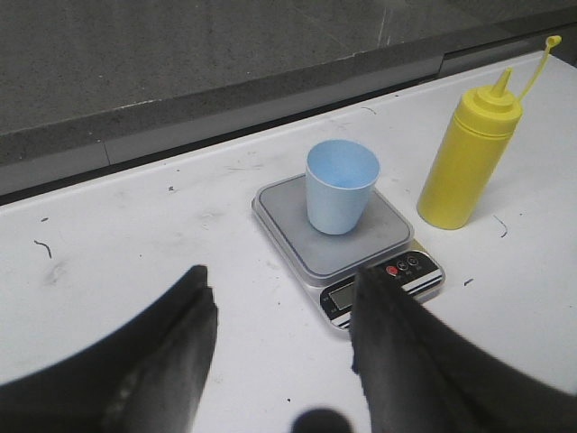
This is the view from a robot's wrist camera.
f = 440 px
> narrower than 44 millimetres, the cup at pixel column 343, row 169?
No.
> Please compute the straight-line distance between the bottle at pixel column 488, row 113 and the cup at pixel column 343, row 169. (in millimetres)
151 millimetres.
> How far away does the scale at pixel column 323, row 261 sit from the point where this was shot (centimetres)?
45.4 centimetres.
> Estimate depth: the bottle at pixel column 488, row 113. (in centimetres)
43.5 centimetres.
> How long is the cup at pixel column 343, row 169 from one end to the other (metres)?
0.098 metres.
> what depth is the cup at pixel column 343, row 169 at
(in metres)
0.478 metres.
